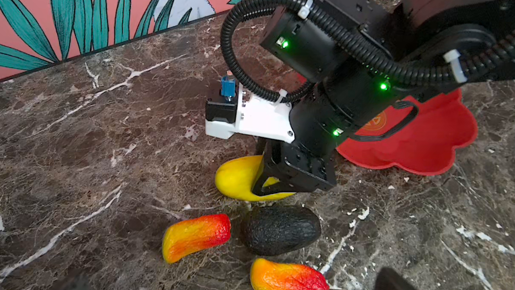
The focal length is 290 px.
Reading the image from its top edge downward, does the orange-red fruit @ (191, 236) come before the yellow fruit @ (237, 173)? no
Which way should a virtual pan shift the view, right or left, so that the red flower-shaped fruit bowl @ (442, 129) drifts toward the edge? left
